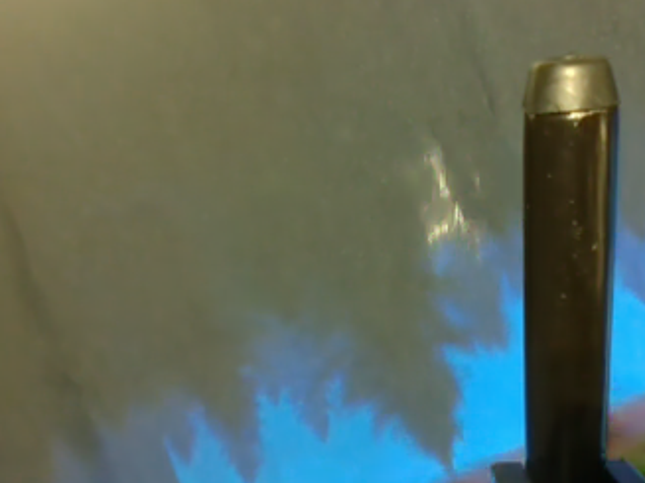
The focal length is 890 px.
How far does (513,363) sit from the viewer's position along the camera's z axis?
15.19 inches

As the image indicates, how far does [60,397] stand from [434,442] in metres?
0.175

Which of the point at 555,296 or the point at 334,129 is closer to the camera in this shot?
the point at 555,296

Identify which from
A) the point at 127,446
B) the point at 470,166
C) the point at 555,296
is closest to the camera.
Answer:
the point at 555,296

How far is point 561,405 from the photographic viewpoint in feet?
0.447

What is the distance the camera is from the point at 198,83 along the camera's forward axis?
41.9 cm

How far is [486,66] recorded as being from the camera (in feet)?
1.293

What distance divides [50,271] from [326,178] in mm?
136

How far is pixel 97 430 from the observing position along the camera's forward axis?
0.422 m

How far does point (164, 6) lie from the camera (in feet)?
1.392

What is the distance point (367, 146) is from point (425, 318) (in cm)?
8.1

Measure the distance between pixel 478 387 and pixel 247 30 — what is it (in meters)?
0.192

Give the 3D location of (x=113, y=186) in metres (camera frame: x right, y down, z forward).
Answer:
(-0.096, -0.025, 0.425)

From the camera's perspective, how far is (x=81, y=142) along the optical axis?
1.408 ft

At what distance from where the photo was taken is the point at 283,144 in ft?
1.346

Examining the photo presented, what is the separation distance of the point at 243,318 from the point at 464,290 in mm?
101

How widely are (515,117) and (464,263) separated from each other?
0.068m

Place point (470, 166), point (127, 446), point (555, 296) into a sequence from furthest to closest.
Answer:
point (127, 446)
point (470, 166)
point (555, 296)

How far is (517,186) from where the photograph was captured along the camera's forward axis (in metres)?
0.389

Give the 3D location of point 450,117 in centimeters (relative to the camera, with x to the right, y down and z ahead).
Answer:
(5.7, -5.5, 39.6)

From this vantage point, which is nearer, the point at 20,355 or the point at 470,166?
the point at 470,166

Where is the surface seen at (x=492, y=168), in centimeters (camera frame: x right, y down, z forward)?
(7.5, -3.3, 39.2)
